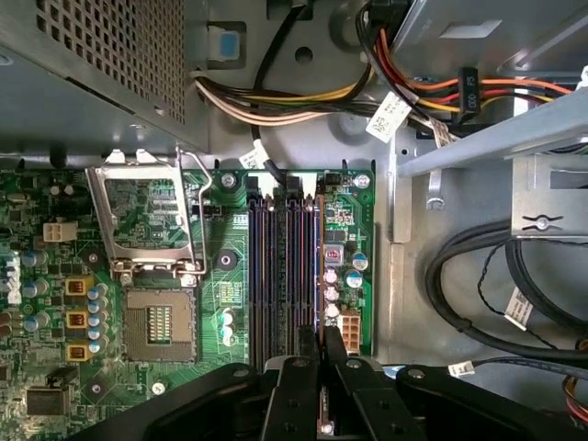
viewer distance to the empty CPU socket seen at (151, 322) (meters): 0.203
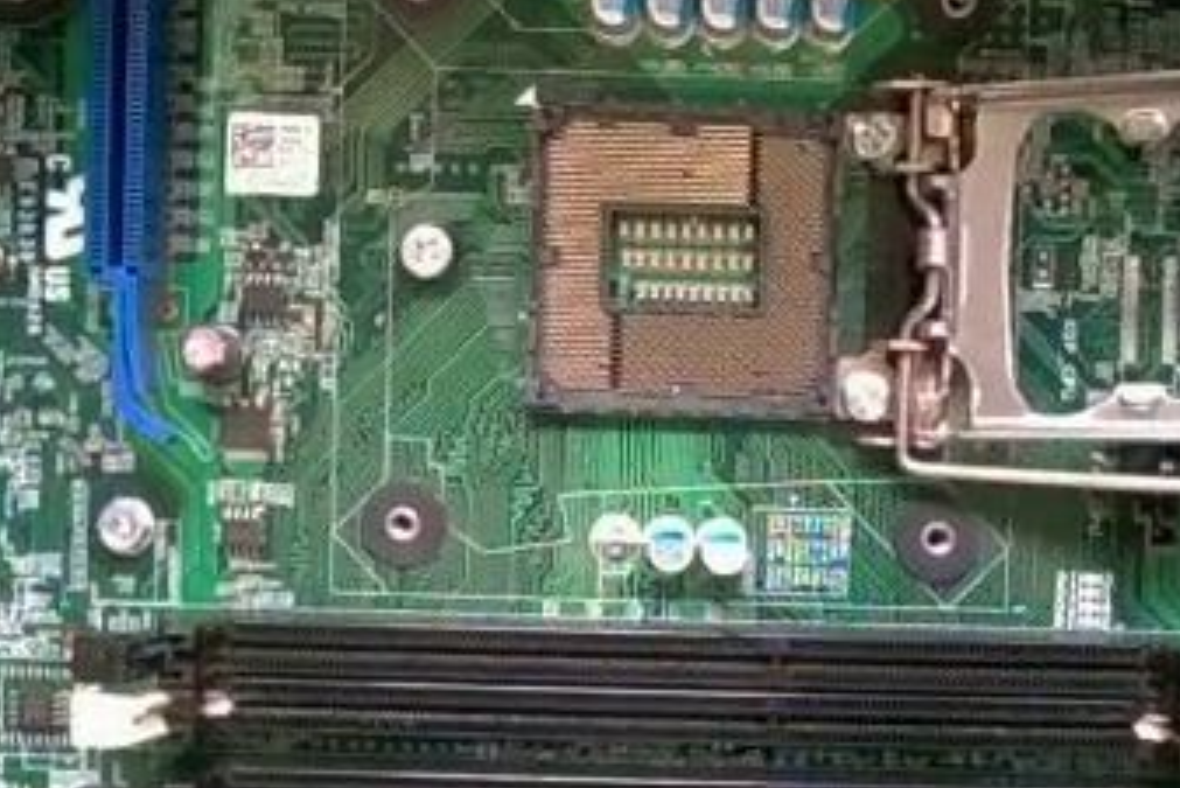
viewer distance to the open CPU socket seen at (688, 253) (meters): 0.192
